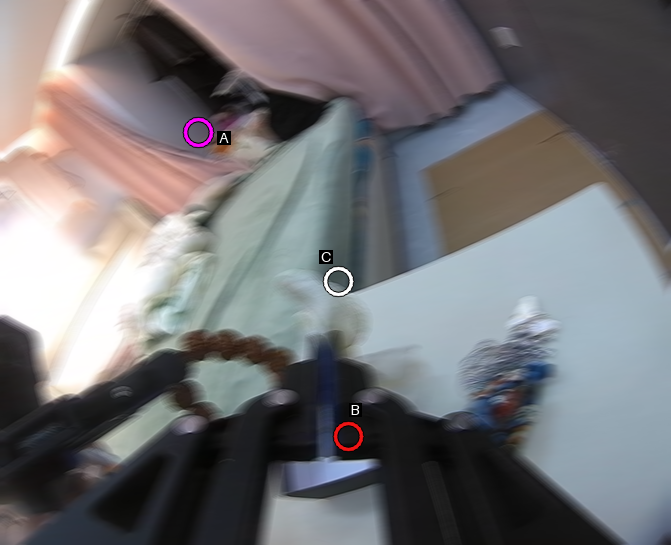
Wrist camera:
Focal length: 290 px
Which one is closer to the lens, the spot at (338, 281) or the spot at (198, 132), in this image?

the spot at (338, 281)

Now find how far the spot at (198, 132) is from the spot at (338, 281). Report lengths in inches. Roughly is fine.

88 inches

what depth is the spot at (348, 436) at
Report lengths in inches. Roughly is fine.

3 inches

